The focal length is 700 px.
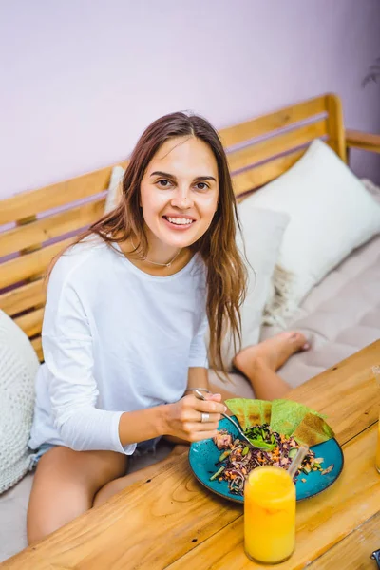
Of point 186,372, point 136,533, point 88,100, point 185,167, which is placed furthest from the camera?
point 88,100

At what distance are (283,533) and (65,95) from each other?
142 centimetres

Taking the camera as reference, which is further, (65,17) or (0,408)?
(65,17)

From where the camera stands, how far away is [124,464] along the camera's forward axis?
1.58 metres

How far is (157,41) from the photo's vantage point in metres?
2.21

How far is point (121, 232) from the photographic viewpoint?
1484 millimetres

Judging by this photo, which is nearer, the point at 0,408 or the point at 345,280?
the point at 0,408

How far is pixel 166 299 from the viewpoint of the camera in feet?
5.16

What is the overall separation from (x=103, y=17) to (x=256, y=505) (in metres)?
1.53

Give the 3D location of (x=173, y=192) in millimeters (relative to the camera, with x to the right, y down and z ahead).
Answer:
(-32, -178, 1354)

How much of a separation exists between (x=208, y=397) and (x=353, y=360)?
48 centimetres

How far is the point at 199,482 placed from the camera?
1202mm

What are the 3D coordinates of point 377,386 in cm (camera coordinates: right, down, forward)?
(38, 21, 144)

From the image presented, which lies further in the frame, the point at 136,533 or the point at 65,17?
the point at 65,17

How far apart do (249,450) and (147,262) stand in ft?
1.56

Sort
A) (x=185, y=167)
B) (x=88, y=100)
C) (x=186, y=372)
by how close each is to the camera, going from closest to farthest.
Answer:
(x=185, y=167) → (x=186, y=372) → (x=88, y=100)

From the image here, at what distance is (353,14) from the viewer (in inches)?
119

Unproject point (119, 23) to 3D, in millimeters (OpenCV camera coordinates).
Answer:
(-209, -773, 2076)

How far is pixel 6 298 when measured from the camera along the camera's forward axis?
1888 mm

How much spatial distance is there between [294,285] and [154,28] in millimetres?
922

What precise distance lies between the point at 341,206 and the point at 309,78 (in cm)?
66

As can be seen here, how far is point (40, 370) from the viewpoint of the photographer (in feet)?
5.47

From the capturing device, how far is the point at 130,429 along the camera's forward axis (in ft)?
4.28
